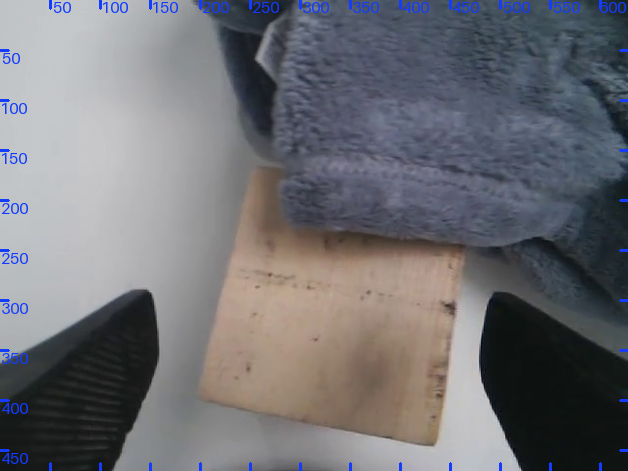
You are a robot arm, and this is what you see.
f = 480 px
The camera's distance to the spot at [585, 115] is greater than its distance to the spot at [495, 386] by 5 cm.
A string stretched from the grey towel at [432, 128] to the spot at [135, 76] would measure 19 cm.
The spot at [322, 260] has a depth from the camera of 14 cm.
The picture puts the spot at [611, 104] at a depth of 15 cm.
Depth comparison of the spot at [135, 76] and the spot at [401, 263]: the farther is the spot at [135, 76].
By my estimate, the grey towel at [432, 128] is 14 cm from the camera.
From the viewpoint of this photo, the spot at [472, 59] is 15 cm away.
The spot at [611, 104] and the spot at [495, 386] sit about 10 cm from each other.
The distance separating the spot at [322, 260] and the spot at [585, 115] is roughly 9 cm.
